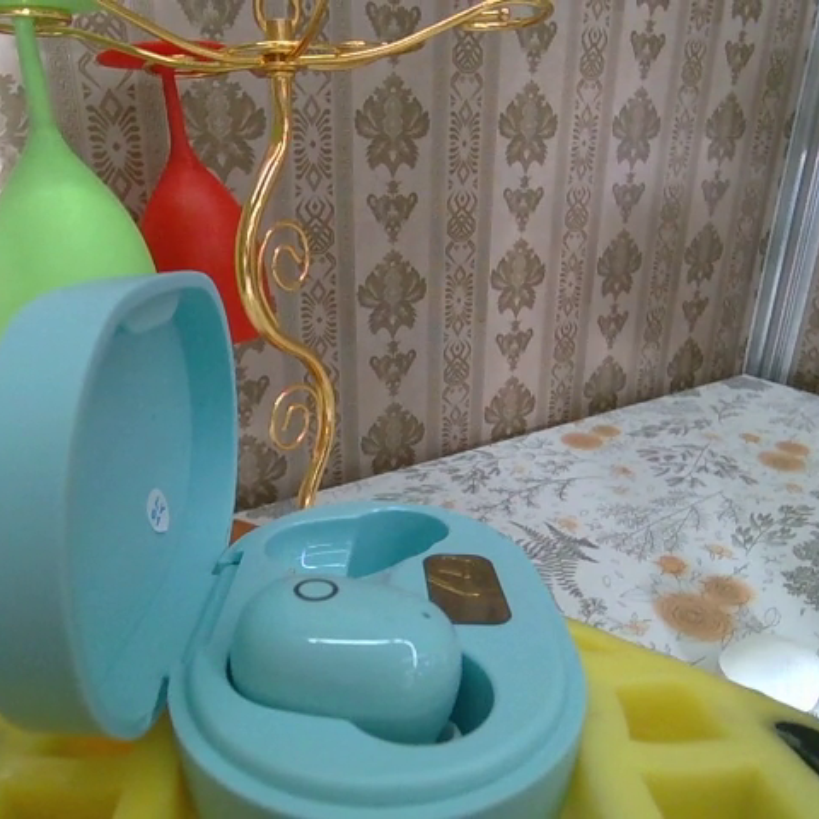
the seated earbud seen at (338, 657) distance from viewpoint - 5.6 centimetres
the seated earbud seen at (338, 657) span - 2.1 centimetres
